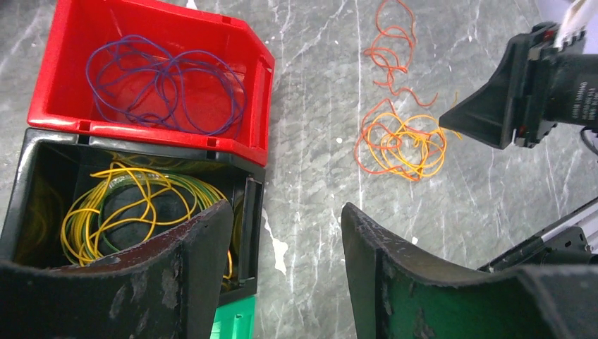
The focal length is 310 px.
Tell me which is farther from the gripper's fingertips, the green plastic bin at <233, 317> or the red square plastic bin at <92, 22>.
The red square plastic bin.
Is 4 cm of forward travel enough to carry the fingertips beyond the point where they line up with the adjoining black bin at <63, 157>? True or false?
False.
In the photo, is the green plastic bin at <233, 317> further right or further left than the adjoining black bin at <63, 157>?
Right.
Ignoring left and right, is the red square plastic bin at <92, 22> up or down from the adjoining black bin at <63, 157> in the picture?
Up.
